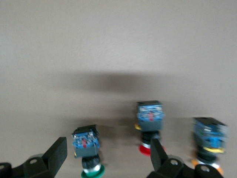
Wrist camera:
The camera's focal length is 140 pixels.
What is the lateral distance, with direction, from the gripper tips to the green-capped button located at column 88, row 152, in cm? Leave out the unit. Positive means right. -3.5
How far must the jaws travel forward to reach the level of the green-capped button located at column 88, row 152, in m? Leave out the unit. 0.047
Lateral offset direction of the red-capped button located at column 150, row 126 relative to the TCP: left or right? right
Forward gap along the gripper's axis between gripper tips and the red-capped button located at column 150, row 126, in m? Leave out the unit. 0.040
